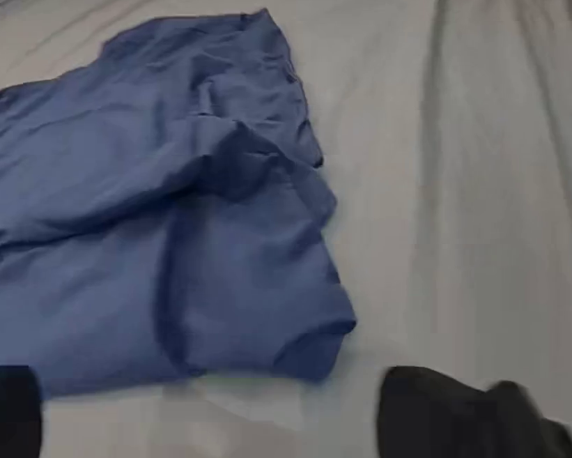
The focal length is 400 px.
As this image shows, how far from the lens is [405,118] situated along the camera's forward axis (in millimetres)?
287

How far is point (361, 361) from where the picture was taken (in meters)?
0.182

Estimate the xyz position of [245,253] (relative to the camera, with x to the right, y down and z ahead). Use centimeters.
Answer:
(-2.2, 1.4, 22.2)

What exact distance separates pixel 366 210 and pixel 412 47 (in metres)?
0.216

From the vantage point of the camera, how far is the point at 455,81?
31.4cm

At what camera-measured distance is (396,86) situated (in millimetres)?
314

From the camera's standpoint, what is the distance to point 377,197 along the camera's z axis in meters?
0.242

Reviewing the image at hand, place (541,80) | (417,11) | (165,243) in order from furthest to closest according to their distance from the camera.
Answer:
(417,11) → (541,80) → (165,243)

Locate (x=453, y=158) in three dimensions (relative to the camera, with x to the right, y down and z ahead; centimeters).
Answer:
(11.6, -4.6, 25.7)

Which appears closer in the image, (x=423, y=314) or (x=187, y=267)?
(x=423, y=314)

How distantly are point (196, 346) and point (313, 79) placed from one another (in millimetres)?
247

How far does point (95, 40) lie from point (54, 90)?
138mm

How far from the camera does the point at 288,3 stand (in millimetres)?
458

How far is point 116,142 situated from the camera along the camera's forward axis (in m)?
0.301

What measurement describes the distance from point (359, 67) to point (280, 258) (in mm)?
213

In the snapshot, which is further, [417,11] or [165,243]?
[417,11]

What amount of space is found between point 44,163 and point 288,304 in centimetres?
25.3

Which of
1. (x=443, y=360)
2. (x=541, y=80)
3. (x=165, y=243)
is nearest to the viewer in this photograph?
(x=443, y=360)

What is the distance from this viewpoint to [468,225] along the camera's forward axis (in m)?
0.223

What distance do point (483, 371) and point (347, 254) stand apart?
3.76 inches

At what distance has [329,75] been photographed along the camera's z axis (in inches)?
13.13

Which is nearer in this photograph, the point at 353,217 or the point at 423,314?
the point at 423,314

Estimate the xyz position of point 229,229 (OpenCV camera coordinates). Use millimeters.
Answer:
(-34, 1, 236)
